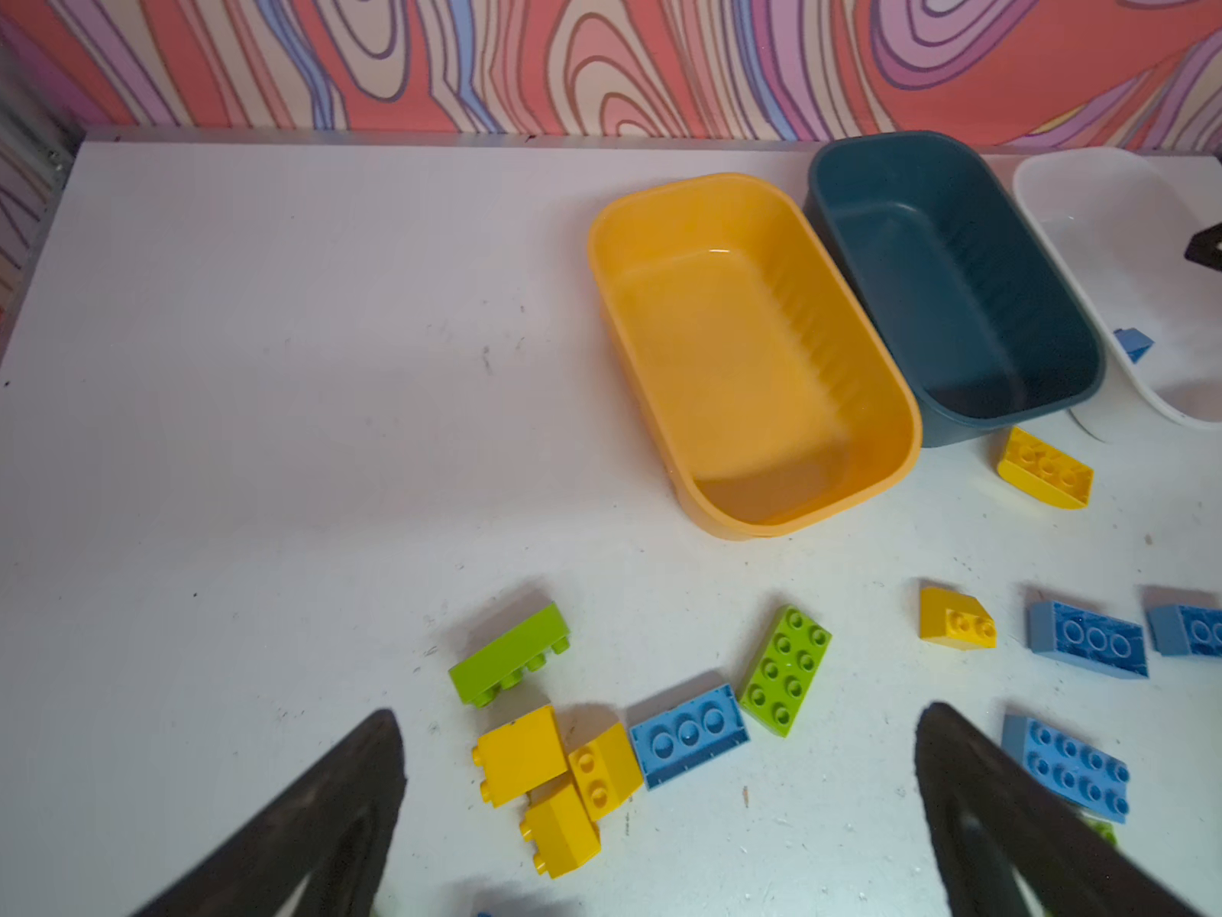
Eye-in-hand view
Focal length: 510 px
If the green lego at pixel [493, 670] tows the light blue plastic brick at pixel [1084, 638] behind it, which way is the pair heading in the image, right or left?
Left.

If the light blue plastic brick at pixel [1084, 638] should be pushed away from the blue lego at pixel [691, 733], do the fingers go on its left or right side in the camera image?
Left.

